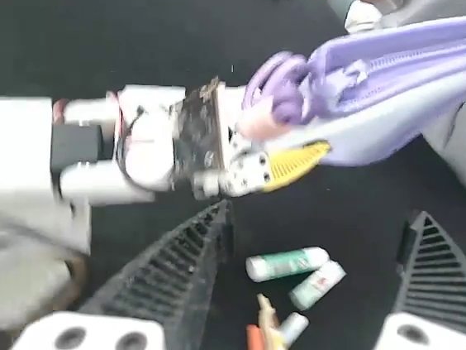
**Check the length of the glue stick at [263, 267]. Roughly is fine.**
83 millimeters

